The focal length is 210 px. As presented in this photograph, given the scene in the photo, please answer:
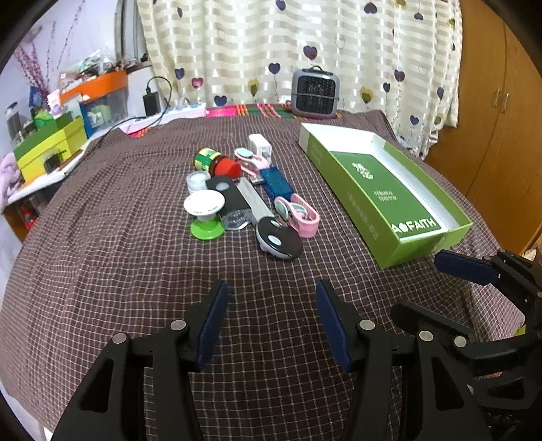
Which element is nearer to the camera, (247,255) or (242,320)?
(242,320)

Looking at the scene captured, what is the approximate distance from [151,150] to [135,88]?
63.1 cm

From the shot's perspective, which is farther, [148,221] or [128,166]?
[128,166]

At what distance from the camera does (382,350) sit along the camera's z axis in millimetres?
57

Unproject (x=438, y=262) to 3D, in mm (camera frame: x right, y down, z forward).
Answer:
(136, 26, 127)

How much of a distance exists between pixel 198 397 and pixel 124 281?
10.7 centimetres

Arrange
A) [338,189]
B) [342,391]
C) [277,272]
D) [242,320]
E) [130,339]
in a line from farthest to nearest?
[338,189]
[277,272]
[242,320]
[342,391]
[130,339]

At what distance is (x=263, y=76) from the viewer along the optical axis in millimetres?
591

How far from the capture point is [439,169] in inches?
30.62

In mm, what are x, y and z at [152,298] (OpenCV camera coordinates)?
(-87, 50, 129)

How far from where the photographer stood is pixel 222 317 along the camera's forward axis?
0.320ft

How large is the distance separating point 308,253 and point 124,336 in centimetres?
14.2

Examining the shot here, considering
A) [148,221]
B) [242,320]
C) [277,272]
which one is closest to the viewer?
[242,320]

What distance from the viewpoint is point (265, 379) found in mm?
99

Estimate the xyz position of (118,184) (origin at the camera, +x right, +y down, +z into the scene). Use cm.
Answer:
(-21.7, -6.6, 23.6)

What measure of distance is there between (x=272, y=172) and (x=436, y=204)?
0.222 meters

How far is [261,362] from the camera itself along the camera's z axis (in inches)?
4.19

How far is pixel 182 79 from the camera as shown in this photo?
54.5cm

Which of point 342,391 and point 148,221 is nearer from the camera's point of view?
point 342,391

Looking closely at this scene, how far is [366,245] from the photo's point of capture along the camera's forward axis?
17.4cm

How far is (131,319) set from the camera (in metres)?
0.117

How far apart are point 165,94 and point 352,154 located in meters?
0.704

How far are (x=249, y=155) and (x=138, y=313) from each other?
0.680ft
